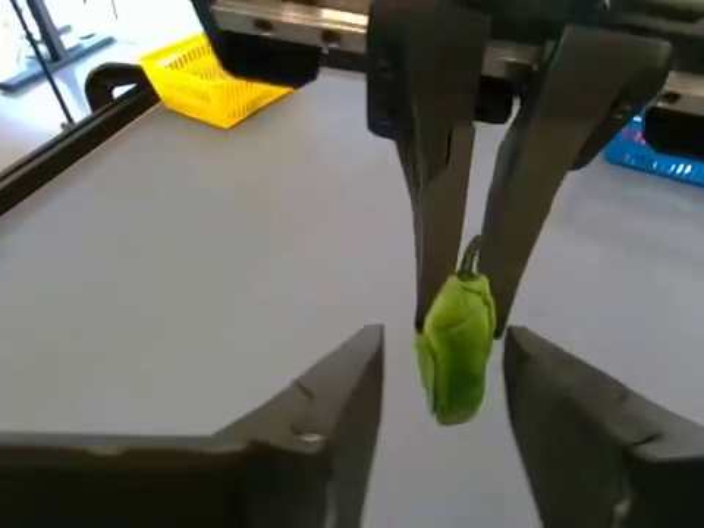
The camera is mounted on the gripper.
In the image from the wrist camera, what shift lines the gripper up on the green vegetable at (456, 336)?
Right by 0.004 meters / up by 0.005 meters
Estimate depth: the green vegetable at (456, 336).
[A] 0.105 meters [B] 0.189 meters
A
